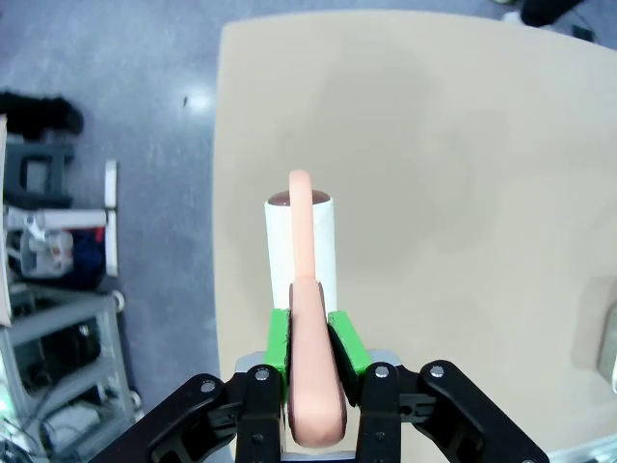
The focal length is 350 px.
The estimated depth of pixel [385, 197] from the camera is 378 millimetres.
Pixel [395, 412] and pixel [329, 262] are 125 millimetres apart.
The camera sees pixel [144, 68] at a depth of 1347 millimetres.
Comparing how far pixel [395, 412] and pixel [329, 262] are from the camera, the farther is pixel [329, 262].
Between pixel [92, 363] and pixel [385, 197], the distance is 1465 millimetres.
